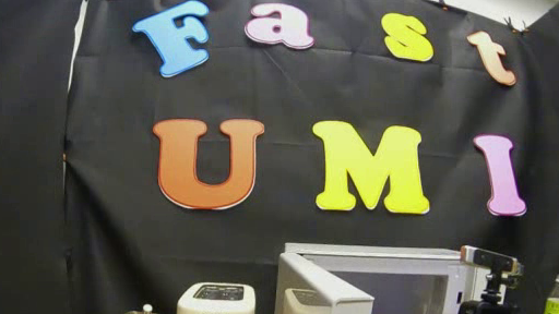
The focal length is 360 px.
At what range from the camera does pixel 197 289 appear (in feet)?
1.78

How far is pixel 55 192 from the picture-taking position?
863 mm

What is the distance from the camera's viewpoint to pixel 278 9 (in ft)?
3.91

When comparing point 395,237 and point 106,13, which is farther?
point 106,13

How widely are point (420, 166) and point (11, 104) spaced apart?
120.5 cm

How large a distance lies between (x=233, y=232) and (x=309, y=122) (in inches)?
17.22

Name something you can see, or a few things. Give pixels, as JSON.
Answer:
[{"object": "microwave", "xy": [385, 296]}]

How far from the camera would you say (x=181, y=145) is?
39.48 inches

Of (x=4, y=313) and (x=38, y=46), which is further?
(x=38, y=46)

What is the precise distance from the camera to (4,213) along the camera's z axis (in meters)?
0.69

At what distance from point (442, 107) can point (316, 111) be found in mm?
458

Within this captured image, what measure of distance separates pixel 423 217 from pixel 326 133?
0.40 metres

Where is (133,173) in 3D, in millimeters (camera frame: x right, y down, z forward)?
(-421, 46, 958)

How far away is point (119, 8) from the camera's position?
1.17 metres

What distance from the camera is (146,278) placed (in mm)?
869

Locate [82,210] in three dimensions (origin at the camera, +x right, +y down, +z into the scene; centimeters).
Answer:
(-58.1, 16.3, 90.5)

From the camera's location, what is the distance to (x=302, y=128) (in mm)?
1051
